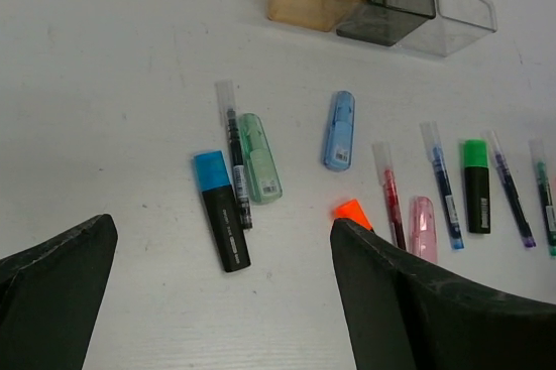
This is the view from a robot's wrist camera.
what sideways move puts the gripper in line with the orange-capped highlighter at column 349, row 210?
right: 4.4 inches
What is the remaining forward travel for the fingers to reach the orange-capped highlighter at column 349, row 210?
5.3 inches
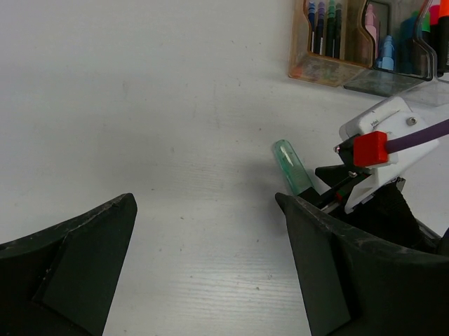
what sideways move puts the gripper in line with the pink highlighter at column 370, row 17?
right: 8.4 inches
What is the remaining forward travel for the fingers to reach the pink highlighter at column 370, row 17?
12.9 inches
